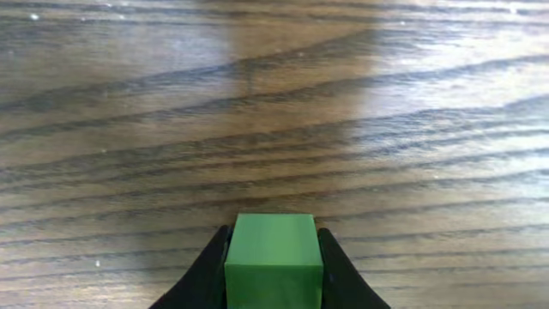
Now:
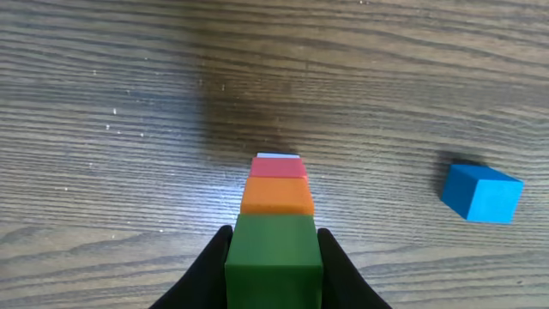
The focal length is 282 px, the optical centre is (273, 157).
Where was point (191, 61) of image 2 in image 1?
out of view
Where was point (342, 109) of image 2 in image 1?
out of view
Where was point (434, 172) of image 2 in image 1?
out of view
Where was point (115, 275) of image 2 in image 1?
out of view
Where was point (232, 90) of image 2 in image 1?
out of view
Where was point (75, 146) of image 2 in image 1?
out of view
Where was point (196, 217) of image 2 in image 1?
out of view
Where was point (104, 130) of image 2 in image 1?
out of view
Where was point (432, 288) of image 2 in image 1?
out of view
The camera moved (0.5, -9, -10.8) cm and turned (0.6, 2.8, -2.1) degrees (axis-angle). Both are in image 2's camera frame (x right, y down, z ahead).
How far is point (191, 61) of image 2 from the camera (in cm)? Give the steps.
Match in image 1: out of view, so can't triangulate
Depth ~ 15.7 cm
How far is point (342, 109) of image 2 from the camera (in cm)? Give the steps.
Match in image 1: out of view, so can't triangulate
Depth ~ 16.5 cm
